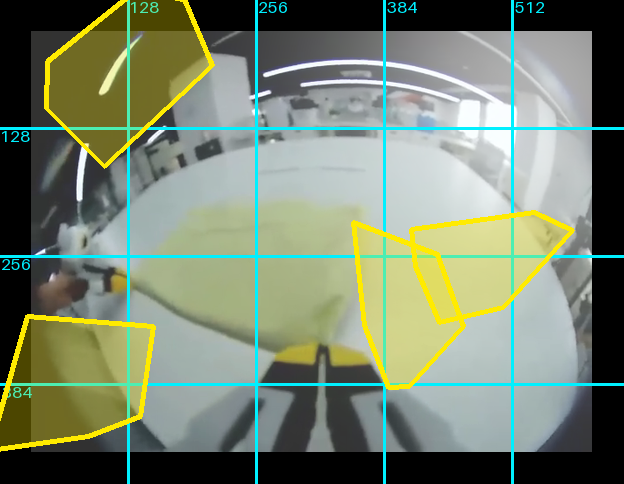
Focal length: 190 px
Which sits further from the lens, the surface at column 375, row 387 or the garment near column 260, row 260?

The garment near column 260, row 260.

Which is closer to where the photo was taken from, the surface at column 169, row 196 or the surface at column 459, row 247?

The surface at column 459, row 247.

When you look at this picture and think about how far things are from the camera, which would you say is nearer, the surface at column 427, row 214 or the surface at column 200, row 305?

The surface at column 200, row 305.

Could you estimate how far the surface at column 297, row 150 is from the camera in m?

0.646 m.

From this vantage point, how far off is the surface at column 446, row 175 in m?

0.389 m.

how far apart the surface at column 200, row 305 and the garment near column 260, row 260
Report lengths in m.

0.084 m.

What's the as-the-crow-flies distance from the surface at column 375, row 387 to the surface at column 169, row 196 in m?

0.825 m.

